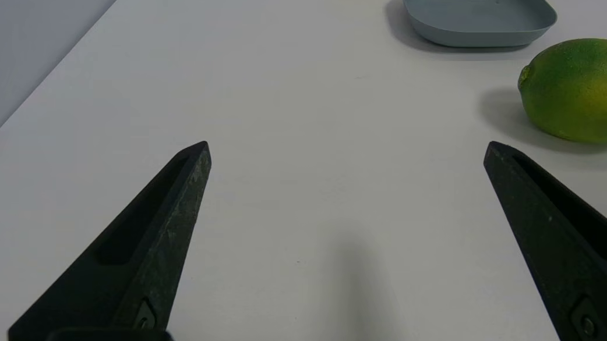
what is distance of pixel (382,211) to the camera Answer: 21.2 centimeters
From the camera's point of view, which is nearer: pixel (204,88) or pixel (3,224)? Answer: pixel (3,224)
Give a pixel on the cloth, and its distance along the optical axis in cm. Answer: not in view
Where in the image can you see the dish? Answer: (475,10)
